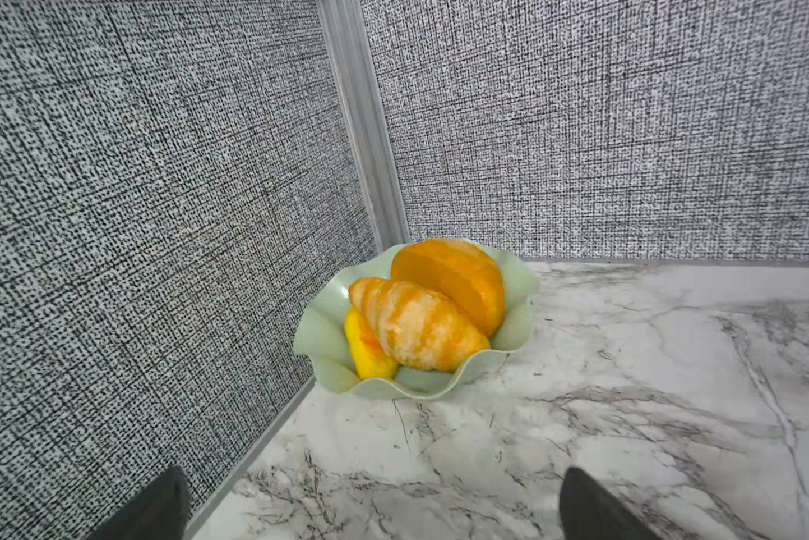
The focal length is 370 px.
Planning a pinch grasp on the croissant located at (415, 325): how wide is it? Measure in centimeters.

6.3 centimeters

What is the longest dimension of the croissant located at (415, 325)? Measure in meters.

0.116 meters

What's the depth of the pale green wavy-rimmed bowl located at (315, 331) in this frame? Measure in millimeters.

341 millimeters

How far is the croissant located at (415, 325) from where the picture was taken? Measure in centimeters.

29.6 centimeters

